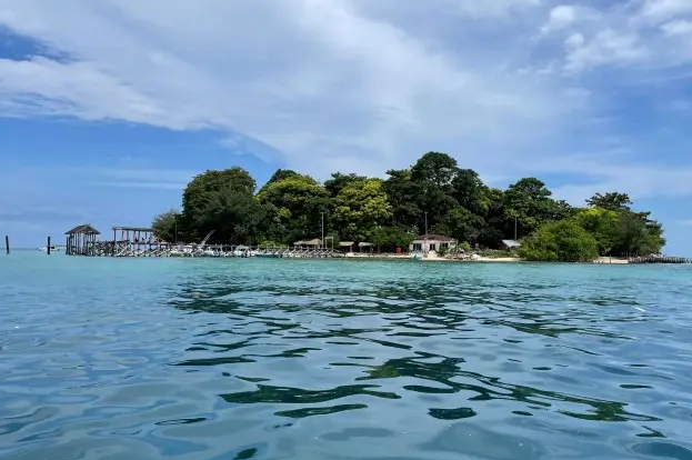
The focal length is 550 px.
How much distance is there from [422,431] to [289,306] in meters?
9.63

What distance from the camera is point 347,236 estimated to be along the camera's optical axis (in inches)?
2931

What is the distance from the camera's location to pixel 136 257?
68.1 meters

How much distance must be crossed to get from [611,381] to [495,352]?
1.80 meters

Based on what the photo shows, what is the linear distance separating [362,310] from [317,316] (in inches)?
58.6

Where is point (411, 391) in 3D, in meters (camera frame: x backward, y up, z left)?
(-5.55, -1.61, -0.65)

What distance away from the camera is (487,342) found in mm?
8535

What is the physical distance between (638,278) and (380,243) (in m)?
41.5

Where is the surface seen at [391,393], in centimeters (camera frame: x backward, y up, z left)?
(-546, -161, -45)

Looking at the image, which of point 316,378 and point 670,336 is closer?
point 316,378

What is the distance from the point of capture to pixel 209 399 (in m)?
5.24

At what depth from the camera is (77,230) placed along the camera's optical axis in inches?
2843

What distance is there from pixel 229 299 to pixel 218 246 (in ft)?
185

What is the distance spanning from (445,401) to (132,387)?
10.3 ft

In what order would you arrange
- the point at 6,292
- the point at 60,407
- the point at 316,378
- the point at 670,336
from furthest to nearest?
the point at 6,292 → the point at 670,336 → the point at 316,378 → the point at 60,407

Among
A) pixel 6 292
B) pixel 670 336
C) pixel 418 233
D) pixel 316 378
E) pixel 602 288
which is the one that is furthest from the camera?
pixel 418 233

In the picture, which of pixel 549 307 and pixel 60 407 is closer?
pixel 60 407

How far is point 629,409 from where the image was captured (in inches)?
199

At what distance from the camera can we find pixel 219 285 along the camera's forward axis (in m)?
21.4

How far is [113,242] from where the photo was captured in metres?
72.2

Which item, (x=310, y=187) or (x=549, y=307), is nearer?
(x=549, y=307)

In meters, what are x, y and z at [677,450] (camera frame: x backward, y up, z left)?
(-4.02, -1.60, -2.41)

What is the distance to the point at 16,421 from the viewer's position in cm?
462
